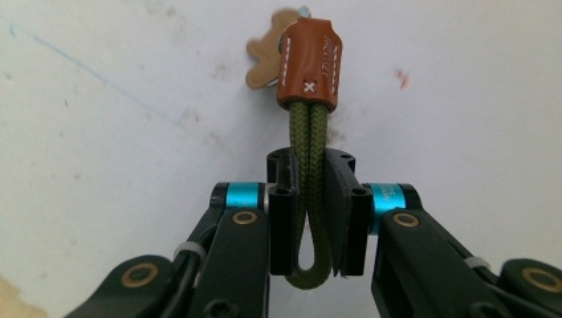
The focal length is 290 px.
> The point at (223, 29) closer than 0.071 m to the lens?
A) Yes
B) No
B
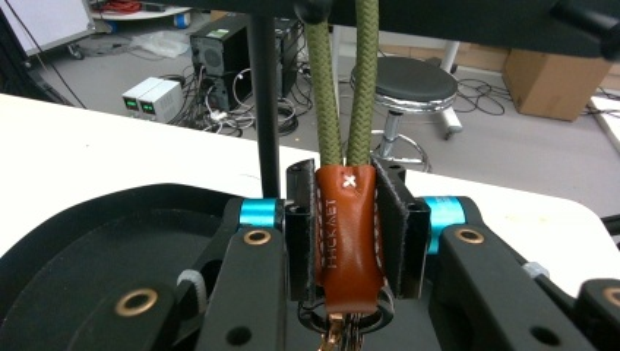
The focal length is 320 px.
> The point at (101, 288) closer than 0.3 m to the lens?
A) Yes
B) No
A
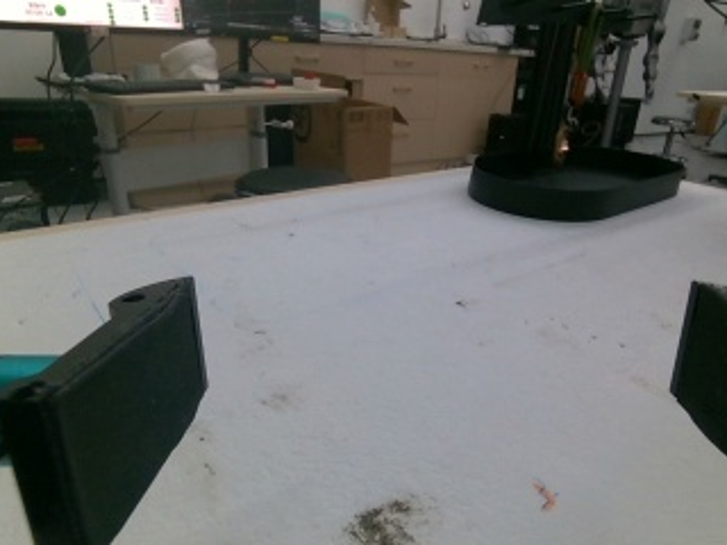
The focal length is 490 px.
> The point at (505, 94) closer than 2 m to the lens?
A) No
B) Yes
A
